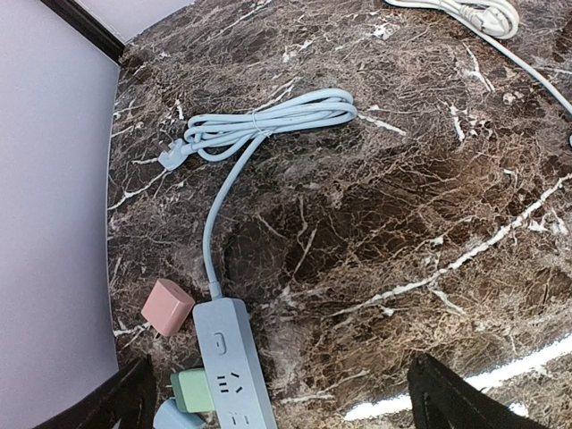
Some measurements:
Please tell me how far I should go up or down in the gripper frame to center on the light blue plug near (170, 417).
Down: 190 mm

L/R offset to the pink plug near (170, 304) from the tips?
Left: 105 mm

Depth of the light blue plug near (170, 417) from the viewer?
240 mm

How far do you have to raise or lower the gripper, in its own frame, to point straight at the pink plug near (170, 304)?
Down: 99 mm

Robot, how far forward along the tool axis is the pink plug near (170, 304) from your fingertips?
149 mm

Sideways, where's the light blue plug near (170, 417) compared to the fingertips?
Left: 108 mm

